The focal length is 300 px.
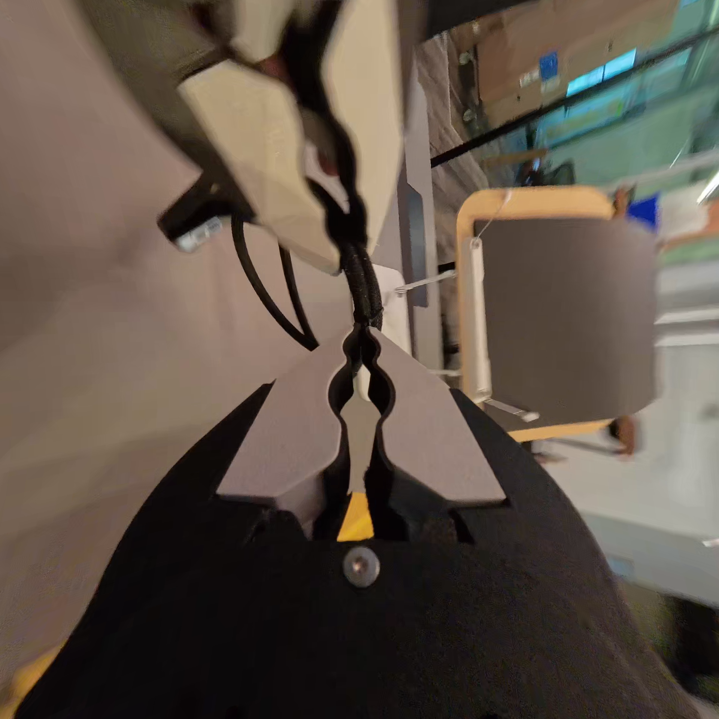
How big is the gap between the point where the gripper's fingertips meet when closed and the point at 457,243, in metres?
0.310

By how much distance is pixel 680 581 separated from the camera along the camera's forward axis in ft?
15.019

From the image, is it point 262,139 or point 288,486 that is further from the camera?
point 262,139

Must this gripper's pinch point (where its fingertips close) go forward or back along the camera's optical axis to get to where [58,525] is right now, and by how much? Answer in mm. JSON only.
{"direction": "forward", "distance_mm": 46}

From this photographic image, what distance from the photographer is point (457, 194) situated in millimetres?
3034

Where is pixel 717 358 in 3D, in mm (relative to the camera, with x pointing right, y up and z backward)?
(3801, 6, -3201)

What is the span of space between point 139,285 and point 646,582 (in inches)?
294.62

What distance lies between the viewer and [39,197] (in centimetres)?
19.8

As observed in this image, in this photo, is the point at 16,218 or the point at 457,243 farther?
the point at 457,243

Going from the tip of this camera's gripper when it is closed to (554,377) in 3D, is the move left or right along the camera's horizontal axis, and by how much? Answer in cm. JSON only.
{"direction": "right", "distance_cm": 27.1}

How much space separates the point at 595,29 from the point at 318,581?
4.176 meters

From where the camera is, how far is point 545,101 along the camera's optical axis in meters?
3.068

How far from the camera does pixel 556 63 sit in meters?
2.694

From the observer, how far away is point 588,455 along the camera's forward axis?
3857 millimetres

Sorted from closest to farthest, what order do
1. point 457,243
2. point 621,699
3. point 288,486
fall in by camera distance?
point 621,699 → point 288,486 → point 457,243

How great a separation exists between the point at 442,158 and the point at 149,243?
6.472 ft

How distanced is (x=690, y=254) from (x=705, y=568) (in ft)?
15.348

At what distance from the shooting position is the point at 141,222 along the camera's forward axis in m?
0.244

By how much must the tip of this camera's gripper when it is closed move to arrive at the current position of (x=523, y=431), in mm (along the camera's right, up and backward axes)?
(229, -116, -269)

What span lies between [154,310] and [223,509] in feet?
0.803

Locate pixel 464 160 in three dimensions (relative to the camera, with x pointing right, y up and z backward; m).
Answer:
(1.148, 2.163, -3.285)

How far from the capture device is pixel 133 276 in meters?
0.237

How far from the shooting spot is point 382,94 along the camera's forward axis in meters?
0.104

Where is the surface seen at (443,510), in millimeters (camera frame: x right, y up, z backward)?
(18, -31, -63)

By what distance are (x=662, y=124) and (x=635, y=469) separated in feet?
14.444

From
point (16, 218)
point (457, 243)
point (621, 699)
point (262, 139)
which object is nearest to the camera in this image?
point (621, 699)

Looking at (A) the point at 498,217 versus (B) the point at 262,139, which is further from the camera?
(A) the point at 498,217
